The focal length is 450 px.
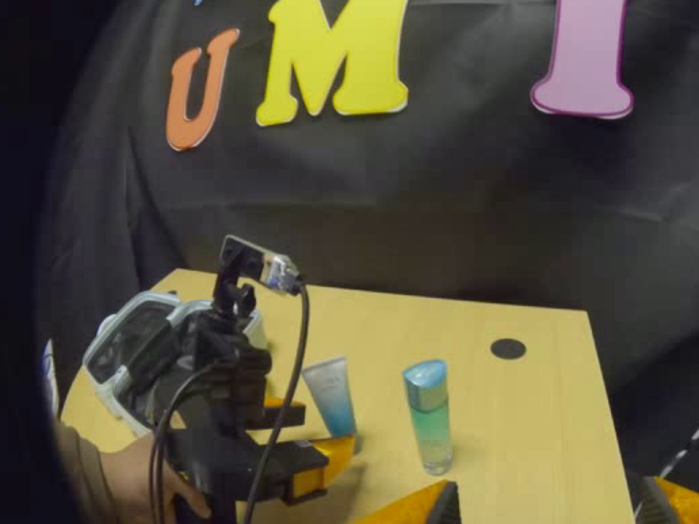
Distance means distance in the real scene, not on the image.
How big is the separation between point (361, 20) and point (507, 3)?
27.1 centimetres

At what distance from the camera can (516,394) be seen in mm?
590

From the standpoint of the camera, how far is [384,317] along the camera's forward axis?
837 millimetres

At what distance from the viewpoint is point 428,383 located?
403mm

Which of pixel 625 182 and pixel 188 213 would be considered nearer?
pixel 625 182

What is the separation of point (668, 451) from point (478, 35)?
1.195 meters

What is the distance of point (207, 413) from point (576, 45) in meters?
0.785

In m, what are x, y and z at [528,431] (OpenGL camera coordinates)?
(0.228, -0.256, -0.516)

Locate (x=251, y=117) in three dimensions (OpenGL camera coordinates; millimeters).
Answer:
(-241, 347, -908)

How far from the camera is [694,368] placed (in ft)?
2.368

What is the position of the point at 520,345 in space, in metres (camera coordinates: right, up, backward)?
(0.287, -0.160, -0.698)

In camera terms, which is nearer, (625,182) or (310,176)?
(625,182)

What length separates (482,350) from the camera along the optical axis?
70.5 cm

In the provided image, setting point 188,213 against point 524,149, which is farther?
point 188,213

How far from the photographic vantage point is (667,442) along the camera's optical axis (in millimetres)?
814

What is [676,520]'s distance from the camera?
0.074m

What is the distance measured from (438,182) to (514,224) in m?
0.167

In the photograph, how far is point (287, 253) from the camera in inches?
38.95

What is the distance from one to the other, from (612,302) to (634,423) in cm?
39.3

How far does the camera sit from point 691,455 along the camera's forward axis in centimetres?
76.2

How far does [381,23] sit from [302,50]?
0.169 metres
